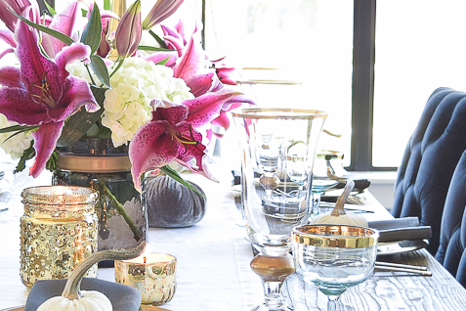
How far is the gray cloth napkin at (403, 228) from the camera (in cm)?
160.8
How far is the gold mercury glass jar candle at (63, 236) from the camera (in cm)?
128.9
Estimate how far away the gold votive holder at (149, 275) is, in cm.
126.5
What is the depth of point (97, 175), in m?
1.406
